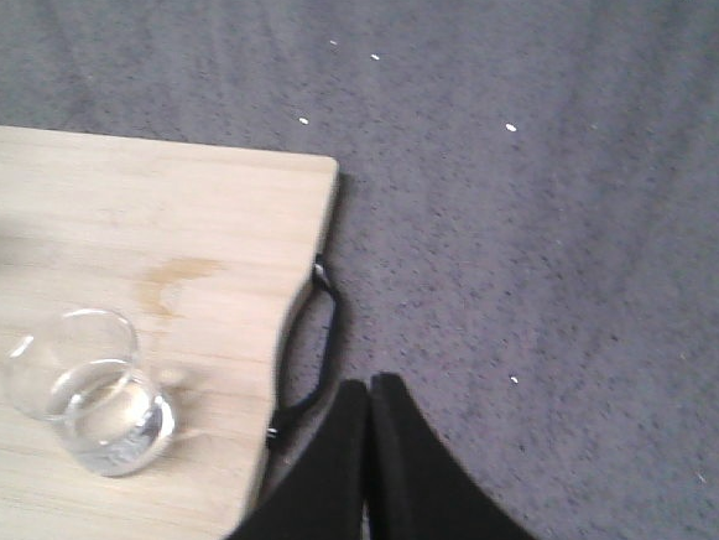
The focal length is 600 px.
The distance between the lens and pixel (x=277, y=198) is 0.370m.
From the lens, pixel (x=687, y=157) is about 0.409m away.
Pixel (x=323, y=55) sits 0.505m from the camera.
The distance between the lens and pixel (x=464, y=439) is 0.288m.
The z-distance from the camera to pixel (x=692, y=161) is 0.407m.
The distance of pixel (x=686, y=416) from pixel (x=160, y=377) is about 0.253m.
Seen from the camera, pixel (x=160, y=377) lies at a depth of 0.294m.
